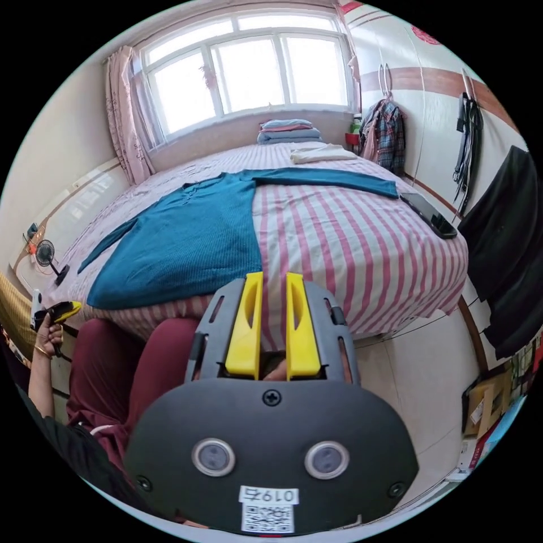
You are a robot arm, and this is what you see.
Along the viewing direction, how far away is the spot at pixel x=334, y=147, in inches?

about 41.4 in

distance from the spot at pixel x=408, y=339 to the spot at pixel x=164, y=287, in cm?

about 155.8 cm

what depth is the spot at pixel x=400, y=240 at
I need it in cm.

about 36.2 cm

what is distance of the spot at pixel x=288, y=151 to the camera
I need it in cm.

about 126.0 cm

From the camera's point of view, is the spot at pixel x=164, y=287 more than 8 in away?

yep

